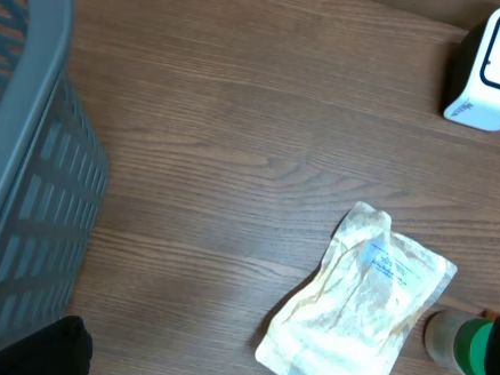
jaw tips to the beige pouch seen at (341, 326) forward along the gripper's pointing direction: 0.24 m
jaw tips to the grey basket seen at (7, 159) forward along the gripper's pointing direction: 0.08 m
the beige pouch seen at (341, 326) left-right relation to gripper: right
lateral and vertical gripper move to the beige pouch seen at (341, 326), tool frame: right: 0.08 m; down: 0.23 m
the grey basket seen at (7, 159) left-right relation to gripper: left
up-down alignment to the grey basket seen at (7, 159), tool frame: up: 0.02 m
